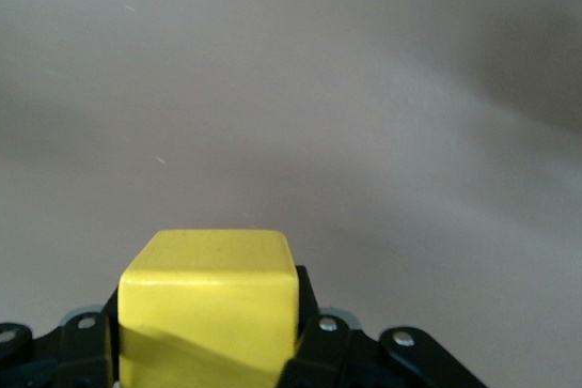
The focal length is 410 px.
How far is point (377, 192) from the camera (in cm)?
42.0
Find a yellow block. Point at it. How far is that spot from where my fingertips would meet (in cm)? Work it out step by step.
Where the fingertips would meet: at (221, 288), depth ≈ 16.4 cm
Yellow block: at (208, 296), depth ≈ 10.9 cm
Forward = object depth - fingertip depth = 10.9 - 16.4 = -5.5 cm
Right of the fingertips ≈ 0.0 cm
Down from the fingertips ≈ -1.8 cm
Total distance = √(forward² + right² + down²) = √((-5.5)² + 0.0² + (-1.8)²) = 5.8 cm
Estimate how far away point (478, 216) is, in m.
0.43
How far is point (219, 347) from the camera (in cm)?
10.9
